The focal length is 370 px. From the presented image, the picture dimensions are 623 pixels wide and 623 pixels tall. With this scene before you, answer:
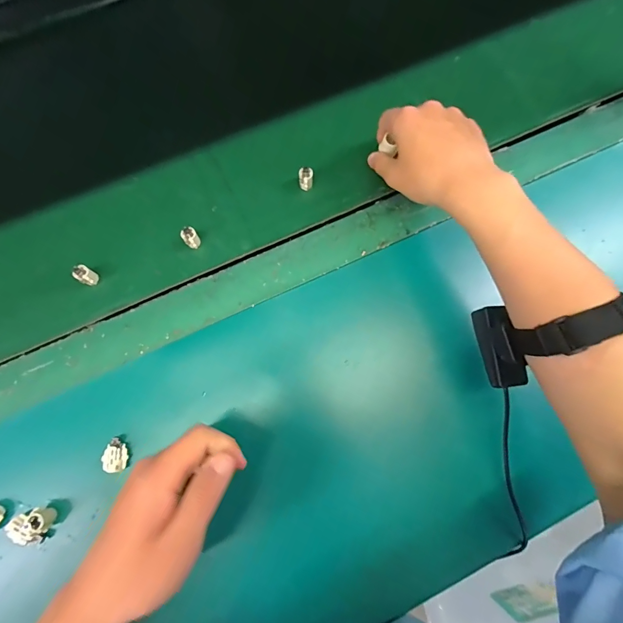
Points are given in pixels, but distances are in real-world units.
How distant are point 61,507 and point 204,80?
0.560 meters

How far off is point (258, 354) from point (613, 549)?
28.9 centimetres

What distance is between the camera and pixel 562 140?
1.397 ft

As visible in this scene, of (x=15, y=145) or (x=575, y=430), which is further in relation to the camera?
(x=15, y=145)

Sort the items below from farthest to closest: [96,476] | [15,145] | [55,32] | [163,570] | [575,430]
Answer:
[15,145] > [55,32] > [96,476] > [575,430] > [163,570]

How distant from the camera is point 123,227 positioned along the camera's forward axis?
0.381 m

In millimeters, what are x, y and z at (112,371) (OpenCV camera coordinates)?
(-191, 57, 359)

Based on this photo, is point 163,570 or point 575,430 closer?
point 163,570

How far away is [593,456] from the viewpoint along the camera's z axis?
256 mm

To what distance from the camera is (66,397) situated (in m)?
0.351

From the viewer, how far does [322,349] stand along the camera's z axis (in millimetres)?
386

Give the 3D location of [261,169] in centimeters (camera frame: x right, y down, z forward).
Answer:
(-5.5, -15.5, 40.9)

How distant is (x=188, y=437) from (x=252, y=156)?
11.79 inches

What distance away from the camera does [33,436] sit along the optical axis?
34.0 centimetres

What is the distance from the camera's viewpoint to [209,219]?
1.314 ft

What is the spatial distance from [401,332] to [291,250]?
0.143 meters

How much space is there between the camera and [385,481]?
35.9cm

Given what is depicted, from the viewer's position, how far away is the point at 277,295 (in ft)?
1.249

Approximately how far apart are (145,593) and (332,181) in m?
0.387

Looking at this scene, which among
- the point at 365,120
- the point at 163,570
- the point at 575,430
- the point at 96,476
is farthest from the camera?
the point at 365,120

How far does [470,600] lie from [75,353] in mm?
682

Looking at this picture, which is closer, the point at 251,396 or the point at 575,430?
the point at 575,430

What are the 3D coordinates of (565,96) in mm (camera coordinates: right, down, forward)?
(313, -265, 461)
